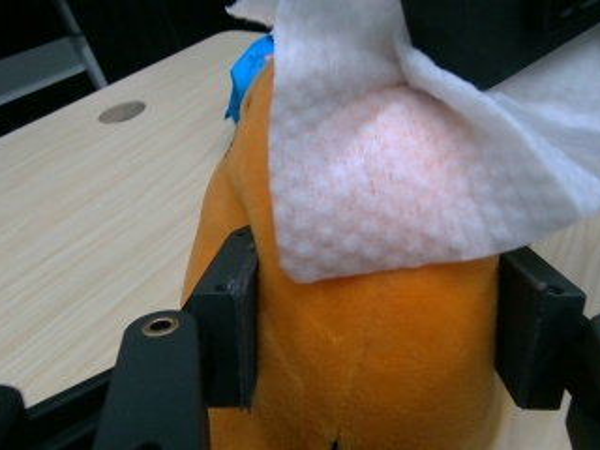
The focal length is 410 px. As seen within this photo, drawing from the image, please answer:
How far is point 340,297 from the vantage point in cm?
7.4

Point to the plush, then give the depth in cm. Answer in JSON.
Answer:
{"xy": [375, 374], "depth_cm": 7.2}

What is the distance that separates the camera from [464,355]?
73 mm

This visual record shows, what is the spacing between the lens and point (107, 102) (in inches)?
18.94

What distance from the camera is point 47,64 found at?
1836mm

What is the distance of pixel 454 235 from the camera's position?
0.265 feet

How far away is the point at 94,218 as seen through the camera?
1.038ft

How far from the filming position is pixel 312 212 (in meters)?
0.071

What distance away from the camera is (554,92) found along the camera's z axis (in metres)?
0.072

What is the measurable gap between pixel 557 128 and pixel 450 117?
0.063 feet

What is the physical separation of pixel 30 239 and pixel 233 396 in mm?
299

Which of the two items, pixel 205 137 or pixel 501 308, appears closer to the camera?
pixel 501 308

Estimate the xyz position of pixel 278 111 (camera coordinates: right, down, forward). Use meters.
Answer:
(-0.004, -0.019, 0.069)

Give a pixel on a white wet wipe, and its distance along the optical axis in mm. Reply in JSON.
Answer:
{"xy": [404, 160], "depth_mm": 80}

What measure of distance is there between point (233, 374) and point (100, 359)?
0.593 ft

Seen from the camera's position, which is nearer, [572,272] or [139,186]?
[572,272]

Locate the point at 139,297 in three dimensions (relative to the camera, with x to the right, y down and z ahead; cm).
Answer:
(-9.5, 4.3, 25.0)

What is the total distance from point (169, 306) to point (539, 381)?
0.680 feet

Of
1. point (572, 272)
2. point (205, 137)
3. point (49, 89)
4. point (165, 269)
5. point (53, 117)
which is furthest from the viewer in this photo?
point (49, 89)
